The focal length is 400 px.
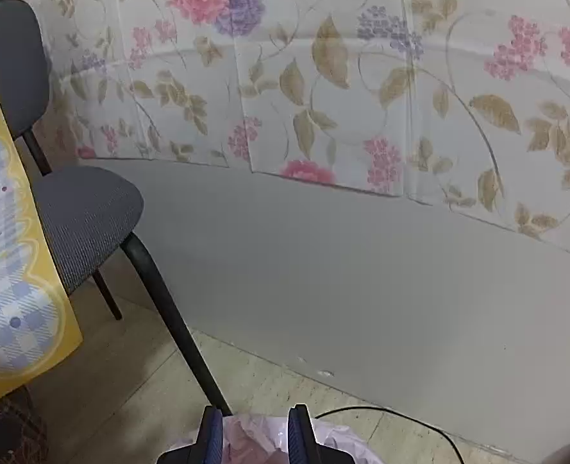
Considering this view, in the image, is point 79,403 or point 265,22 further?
point 79,403

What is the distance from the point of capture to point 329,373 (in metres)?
0.691

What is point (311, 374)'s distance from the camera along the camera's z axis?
716 millimetres

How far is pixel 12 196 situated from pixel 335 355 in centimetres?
58.7

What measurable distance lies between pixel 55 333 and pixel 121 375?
536mm

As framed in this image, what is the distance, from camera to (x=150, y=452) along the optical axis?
1.958ft

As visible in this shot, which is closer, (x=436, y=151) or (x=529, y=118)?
(x=529, y=118)

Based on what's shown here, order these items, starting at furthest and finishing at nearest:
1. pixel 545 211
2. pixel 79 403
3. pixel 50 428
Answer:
pixel 79 403 > pixel 50 428 > pixel 545 211

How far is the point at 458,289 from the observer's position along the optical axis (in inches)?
18.38

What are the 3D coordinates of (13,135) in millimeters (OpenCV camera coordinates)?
(-425, -183, 520)

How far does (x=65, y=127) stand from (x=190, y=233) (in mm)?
381

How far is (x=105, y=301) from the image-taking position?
3.170 feet

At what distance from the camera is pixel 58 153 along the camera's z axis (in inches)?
31.53

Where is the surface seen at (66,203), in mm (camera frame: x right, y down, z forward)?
(-234, -41, 385)

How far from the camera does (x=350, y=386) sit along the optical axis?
0.675 m

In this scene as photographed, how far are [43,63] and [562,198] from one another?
2.427 ft

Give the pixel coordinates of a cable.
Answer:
(456, 446)

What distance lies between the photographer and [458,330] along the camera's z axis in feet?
1.619
